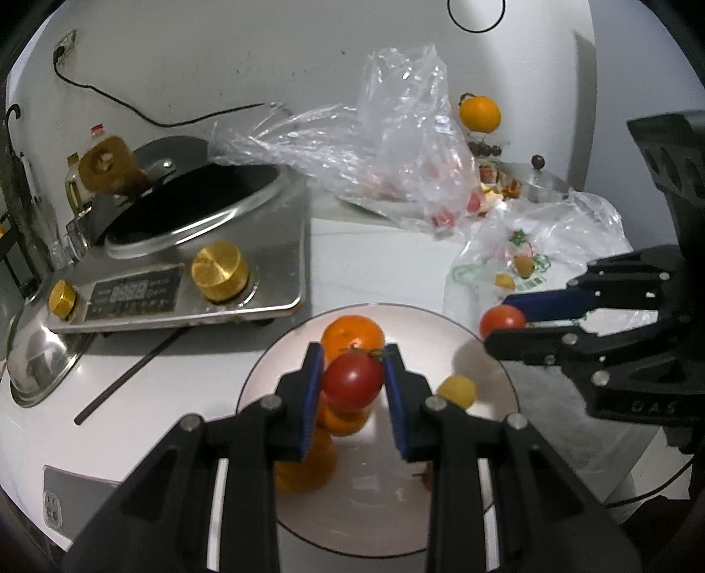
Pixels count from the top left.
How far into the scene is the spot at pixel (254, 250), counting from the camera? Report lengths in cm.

20.1

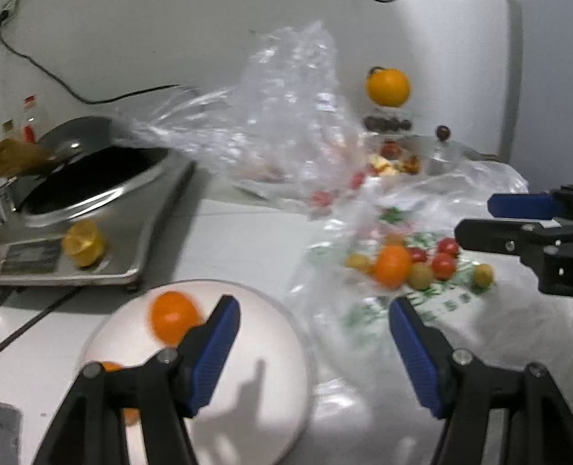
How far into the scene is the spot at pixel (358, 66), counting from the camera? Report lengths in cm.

57.6

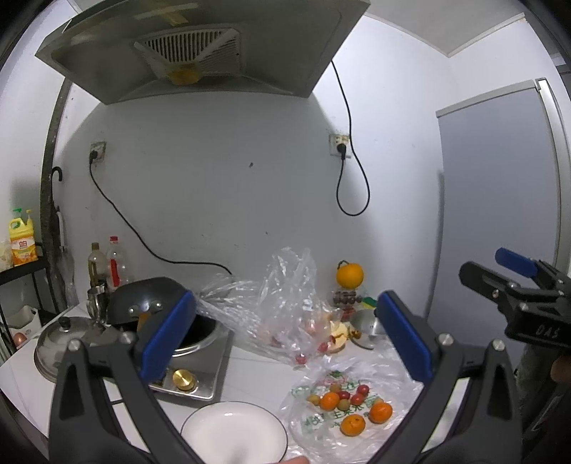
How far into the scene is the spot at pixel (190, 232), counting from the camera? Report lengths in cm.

73.1

